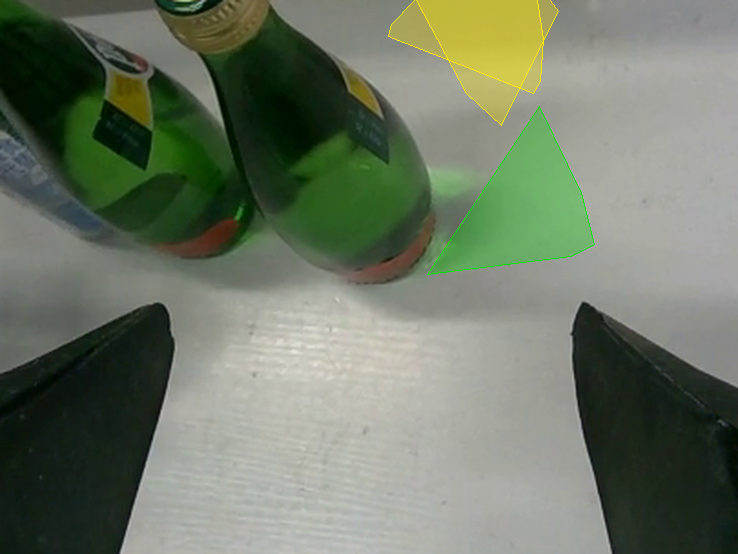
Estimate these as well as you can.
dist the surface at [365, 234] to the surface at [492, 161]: 10.2cm
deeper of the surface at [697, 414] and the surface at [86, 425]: The surface at [86, 425]
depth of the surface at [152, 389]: 14.2cm
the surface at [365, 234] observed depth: 27.3cm
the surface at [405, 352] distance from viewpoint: 32.8cm
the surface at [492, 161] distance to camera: 34.4cm
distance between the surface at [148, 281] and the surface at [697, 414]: 32.3cm
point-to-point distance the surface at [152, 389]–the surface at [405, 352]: 19.6cm
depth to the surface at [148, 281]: 37.2cm
